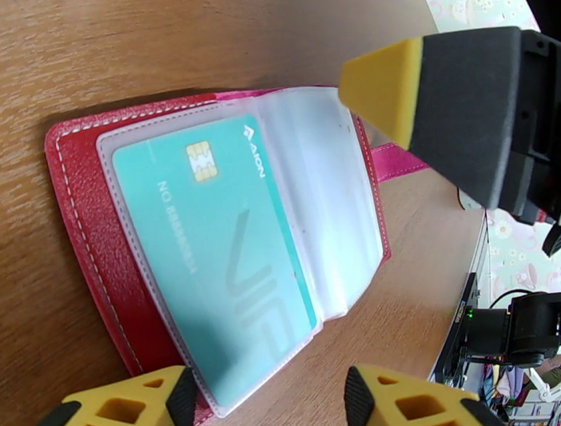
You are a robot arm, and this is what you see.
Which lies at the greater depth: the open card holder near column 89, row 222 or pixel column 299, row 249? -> pixel column 299, row 249
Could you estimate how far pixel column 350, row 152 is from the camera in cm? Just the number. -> 16.2
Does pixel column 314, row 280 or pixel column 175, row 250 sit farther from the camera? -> pixel column 314, row 280
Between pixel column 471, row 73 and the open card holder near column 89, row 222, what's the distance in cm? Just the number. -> 11.0
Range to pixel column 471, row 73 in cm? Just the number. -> 7.8
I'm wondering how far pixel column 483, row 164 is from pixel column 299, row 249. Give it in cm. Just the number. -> 7.4
